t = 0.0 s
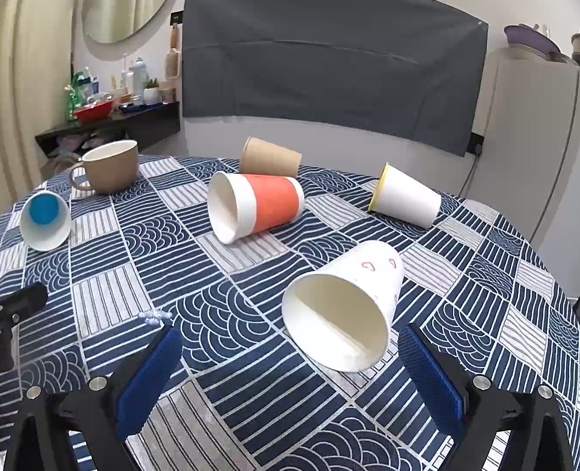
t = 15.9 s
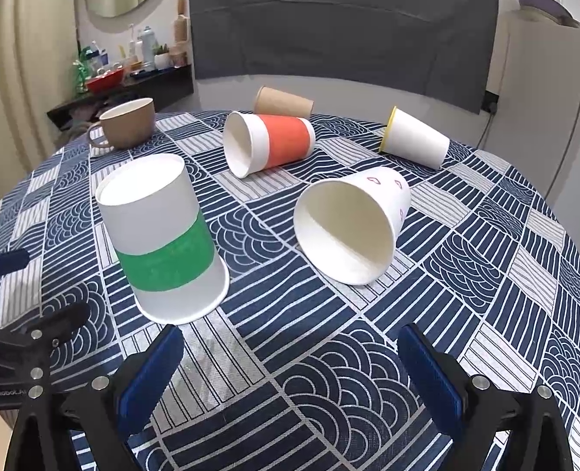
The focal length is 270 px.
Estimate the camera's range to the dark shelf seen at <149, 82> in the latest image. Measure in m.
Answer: 0.721
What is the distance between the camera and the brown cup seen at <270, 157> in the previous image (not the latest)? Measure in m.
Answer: 0.390
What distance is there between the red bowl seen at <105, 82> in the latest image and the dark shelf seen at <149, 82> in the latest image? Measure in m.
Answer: 0.227
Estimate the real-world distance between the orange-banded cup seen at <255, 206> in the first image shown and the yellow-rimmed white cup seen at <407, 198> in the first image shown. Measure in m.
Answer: 0.202
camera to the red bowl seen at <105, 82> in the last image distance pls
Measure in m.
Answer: 0.714
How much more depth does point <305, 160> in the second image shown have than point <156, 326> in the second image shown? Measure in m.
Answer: 0.176
